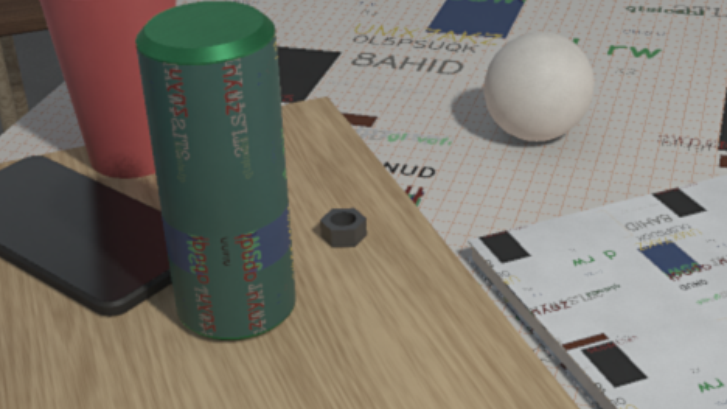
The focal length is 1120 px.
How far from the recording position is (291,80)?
693 mm

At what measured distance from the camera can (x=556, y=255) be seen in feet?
1.653

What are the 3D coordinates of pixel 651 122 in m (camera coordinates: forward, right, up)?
(0.630, 0.156, 0.044)

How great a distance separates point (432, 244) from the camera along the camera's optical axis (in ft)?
1.745

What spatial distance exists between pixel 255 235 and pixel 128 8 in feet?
0.517

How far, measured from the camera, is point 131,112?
1.873 feet

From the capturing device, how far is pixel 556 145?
2.005 feet

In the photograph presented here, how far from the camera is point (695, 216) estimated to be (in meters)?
0.527

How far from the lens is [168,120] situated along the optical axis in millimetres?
418

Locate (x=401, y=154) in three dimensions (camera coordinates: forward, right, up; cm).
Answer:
(60.8, 2.0, 2.7)

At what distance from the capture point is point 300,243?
0.536 m

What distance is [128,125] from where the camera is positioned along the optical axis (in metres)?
0.575

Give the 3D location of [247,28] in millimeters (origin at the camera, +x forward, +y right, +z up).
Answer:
(416, -43, 65)
